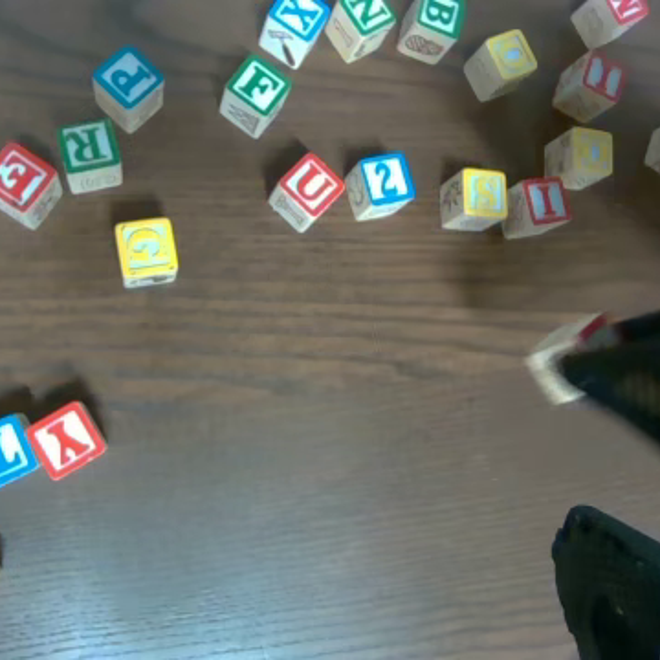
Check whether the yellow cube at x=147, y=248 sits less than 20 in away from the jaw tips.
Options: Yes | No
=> Yes
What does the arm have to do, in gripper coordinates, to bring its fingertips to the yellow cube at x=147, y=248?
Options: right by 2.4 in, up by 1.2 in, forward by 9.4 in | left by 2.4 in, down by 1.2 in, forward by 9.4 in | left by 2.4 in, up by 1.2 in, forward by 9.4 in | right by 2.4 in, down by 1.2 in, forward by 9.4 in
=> left by 2.4 in, down by 1.2 in, forward by 9.4 in
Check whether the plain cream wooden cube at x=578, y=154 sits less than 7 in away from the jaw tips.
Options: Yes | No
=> No
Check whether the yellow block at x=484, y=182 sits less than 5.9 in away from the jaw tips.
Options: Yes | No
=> No
